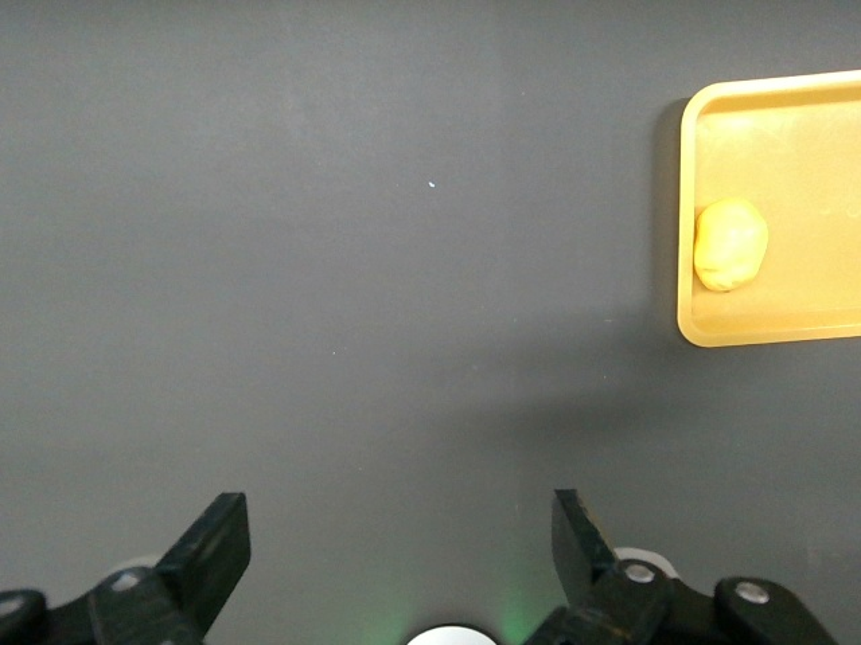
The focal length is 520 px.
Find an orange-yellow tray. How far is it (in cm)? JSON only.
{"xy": [775, 141], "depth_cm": 53.1}
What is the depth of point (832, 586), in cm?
64.4
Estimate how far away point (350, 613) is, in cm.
66.4
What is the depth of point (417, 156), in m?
0.542
